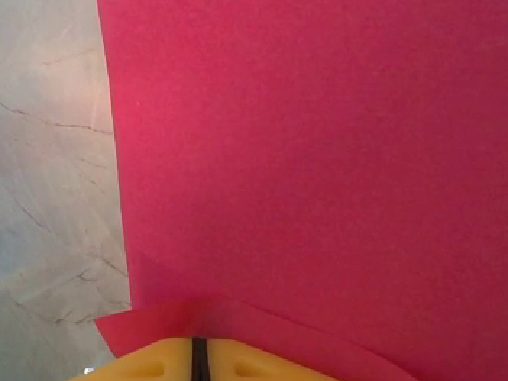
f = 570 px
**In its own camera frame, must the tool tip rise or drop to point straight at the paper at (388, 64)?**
up

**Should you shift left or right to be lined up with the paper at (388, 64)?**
right

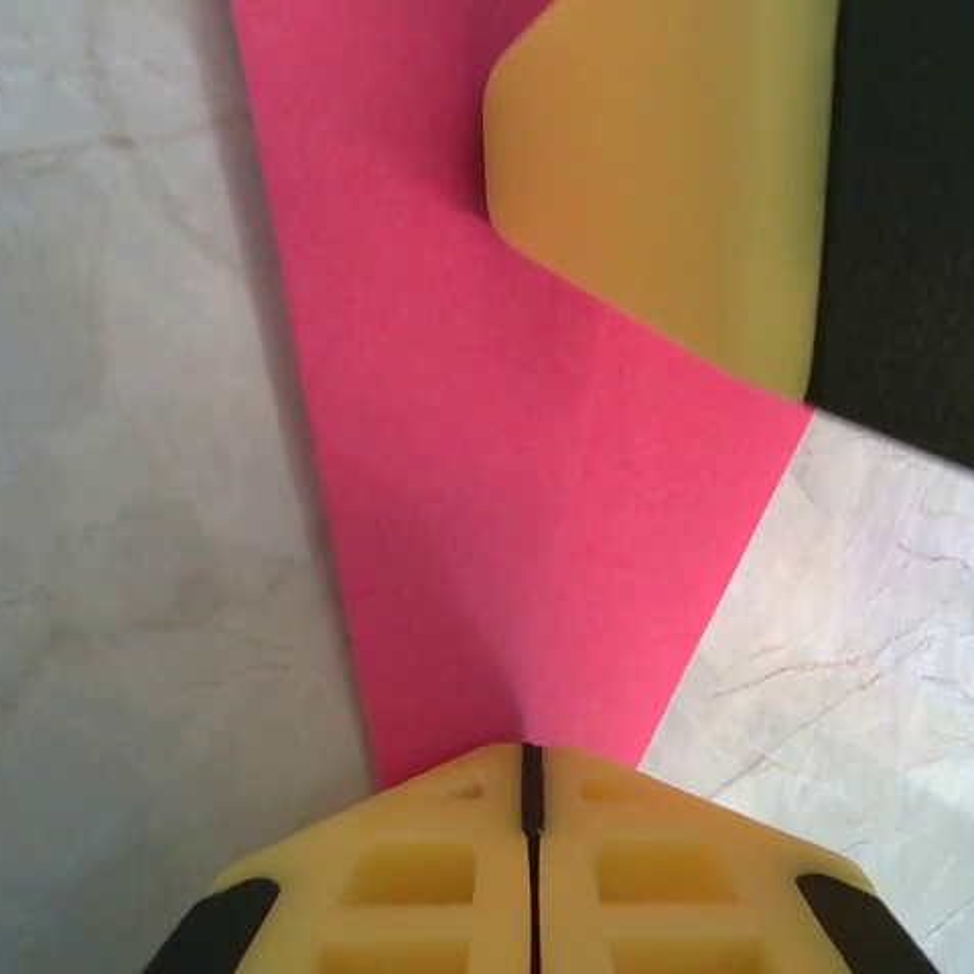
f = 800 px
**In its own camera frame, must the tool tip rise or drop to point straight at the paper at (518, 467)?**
up

